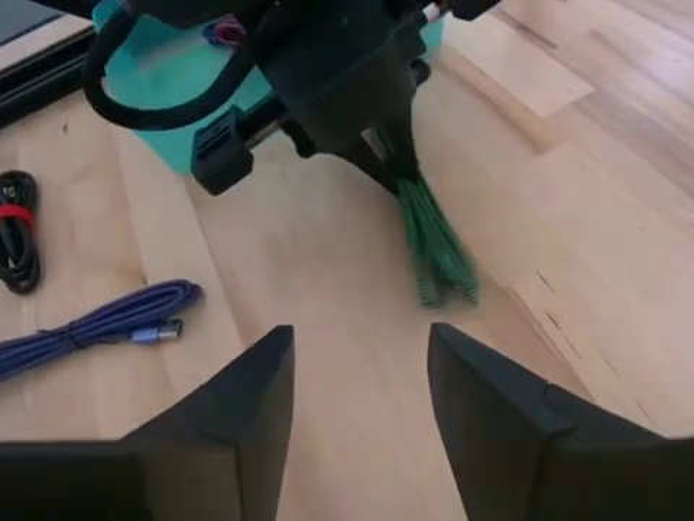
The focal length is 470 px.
Measured from the fingertips, the teal bin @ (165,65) is 42.7 cm away.
